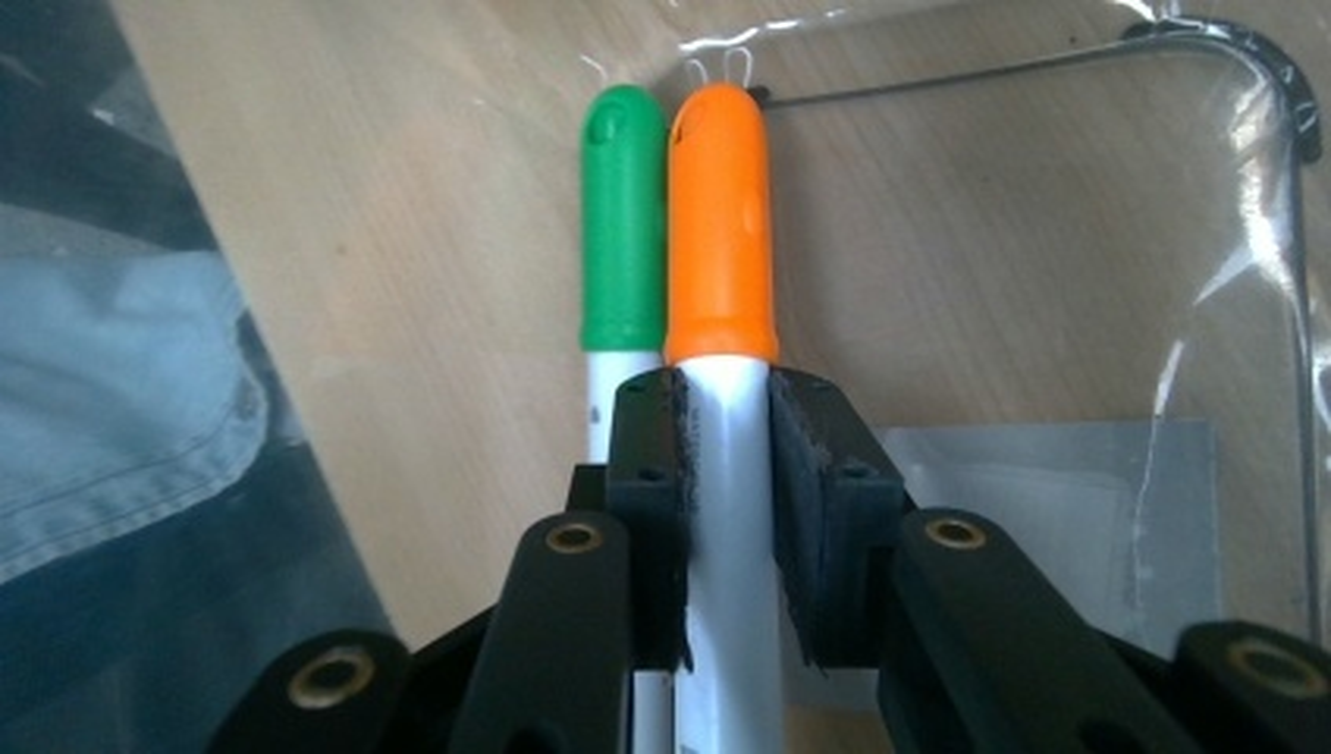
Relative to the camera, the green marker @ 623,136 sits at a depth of 12.3 cm.
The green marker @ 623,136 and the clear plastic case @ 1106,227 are 8.3 cm apart.
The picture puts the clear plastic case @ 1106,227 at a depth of 11.2 cm.
